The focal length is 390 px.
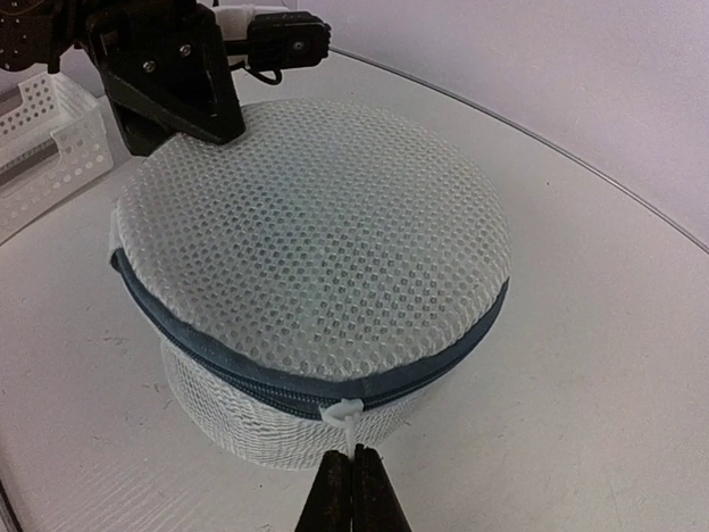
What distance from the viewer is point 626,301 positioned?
12.50 inches

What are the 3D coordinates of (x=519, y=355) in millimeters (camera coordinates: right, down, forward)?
(126, 68, 275)

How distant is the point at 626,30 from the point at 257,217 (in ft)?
1.80

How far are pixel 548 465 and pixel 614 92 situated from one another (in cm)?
49.5

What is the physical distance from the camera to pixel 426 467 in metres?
0.22

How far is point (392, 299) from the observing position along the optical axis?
0.12 m

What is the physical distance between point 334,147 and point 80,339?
25.0cm

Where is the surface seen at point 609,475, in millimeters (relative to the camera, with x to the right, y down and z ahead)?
(183, 149, 210)

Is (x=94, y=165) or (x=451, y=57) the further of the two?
(x=451, y=57)

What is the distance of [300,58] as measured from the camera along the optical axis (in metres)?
0.24

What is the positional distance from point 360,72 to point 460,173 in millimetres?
531

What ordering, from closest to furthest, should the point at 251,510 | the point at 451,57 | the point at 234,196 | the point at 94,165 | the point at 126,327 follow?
the point at 234,196
the point at 251,510
the point at 126,327
the point at 94,165
the point at 451,57

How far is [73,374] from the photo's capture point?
9.10 inches

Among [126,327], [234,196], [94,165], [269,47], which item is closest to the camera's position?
[234,196]

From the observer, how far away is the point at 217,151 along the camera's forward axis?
15.8 cm

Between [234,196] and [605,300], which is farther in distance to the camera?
[605,300]

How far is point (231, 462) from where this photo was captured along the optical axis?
8.28 inches

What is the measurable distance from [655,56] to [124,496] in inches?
27.92

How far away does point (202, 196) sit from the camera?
13.8 cm

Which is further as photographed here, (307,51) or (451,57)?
(451,57)

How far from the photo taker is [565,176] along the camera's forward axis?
44.8cm

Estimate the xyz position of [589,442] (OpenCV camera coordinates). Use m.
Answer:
(0.170, 0.127, 0.227)

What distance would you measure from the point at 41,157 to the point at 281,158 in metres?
0.31
